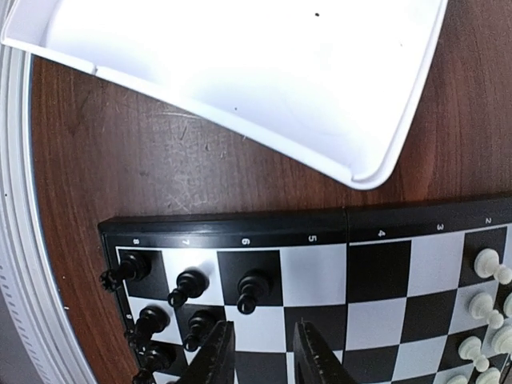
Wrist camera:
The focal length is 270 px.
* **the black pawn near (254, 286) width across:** 1.3cm.
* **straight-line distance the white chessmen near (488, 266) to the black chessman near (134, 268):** 19.1cm.
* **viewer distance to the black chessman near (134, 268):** 13.2cm.
